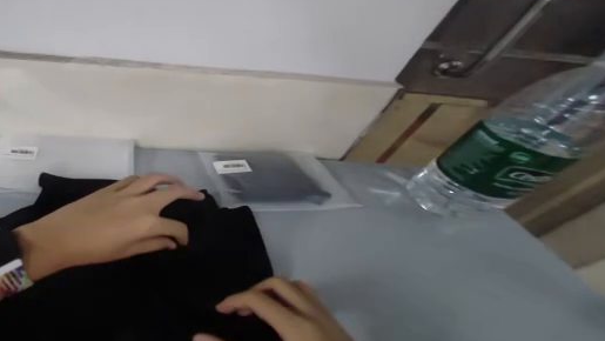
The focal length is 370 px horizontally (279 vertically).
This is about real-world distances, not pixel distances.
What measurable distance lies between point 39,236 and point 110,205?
0.232ft

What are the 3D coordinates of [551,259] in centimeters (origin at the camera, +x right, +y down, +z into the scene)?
(28.9, 13.7, 69.8)

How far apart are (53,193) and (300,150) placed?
1.327 feet

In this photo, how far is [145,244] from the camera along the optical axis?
0.347 m

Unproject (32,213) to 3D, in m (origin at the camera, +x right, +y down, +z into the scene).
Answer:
(-0.284, 0.075, 0.356)

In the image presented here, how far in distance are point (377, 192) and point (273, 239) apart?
0.235m

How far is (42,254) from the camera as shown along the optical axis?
0.861ft

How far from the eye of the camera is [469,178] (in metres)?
0.621

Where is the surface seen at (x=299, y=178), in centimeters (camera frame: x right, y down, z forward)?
(-0.8, 1.5, 61.5)

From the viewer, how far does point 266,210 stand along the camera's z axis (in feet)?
1.739

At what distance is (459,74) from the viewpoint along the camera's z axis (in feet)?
2.510

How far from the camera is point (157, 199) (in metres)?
0.356

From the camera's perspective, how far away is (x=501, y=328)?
537 millimetres

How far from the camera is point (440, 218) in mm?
670

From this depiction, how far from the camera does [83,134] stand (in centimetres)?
47.8
